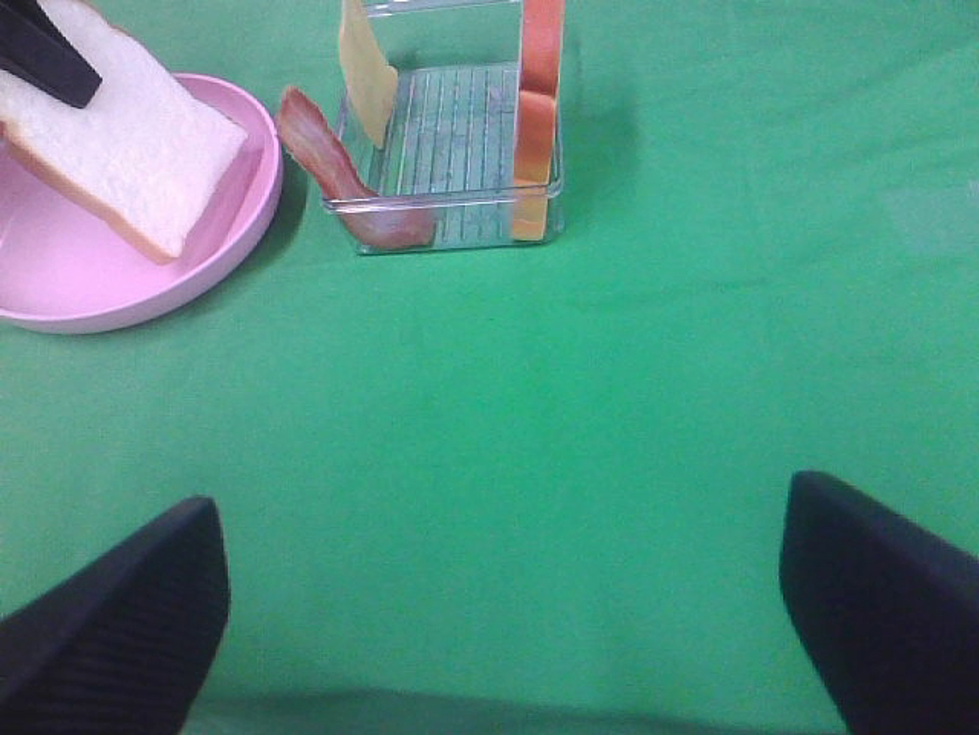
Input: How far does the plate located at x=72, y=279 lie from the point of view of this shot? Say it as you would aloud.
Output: forty-five centimetres
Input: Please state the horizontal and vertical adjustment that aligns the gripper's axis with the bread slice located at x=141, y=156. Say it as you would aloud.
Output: left by eighteen centimetres and up by two centimetres
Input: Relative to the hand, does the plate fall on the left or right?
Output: left
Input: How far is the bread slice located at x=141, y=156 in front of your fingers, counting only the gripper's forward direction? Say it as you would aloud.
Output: thirty-three centimetres
